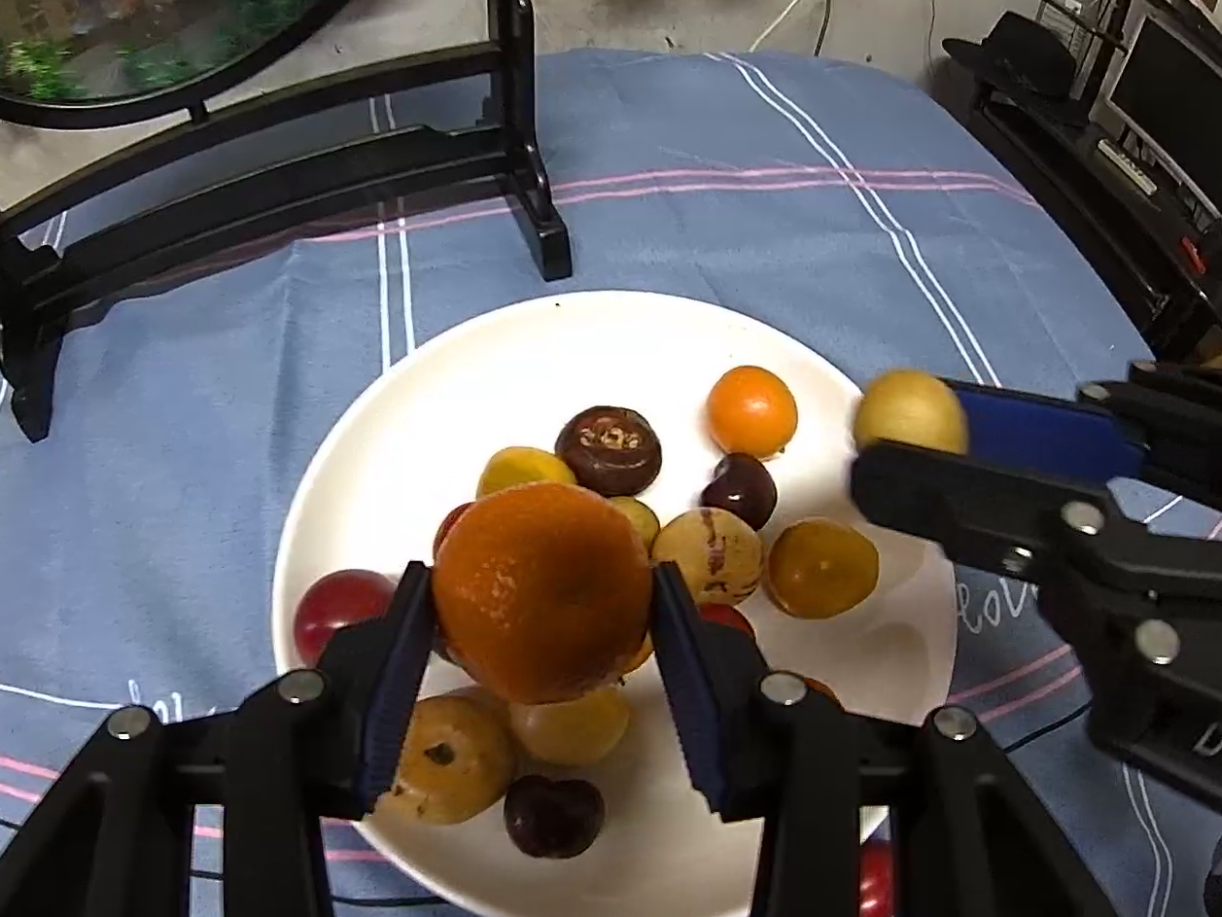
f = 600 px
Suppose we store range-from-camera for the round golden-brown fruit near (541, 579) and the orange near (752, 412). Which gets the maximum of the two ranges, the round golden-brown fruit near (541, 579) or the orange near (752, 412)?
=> the orange
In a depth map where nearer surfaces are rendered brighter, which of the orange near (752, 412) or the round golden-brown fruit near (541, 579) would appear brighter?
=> the round golden-brown fruit
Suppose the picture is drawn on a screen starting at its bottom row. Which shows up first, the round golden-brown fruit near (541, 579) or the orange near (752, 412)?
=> the round golden-brown fruit
